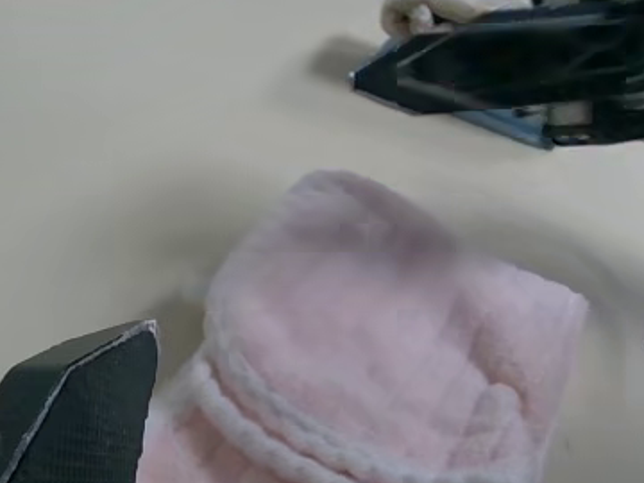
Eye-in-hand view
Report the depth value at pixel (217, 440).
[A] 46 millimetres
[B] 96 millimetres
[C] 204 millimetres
[C] 204 millimetres
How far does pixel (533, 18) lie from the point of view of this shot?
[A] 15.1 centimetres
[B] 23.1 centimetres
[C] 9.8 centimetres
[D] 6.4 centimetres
[B] 23.1 centimetres
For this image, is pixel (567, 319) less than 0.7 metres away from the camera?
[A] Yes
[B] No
[A] Yes
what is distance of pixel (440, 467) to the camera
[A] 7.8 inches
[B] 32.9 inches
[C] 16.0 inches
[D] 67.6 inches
[A] 7.8 inches
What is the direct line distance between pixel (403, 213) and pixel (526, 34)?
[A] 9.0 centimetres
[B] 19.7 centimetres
[A] 9.0 centimetres
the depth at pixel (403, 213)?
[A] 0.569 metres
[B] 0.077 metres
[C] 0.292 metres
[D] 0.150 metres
[C] 0.292 metres
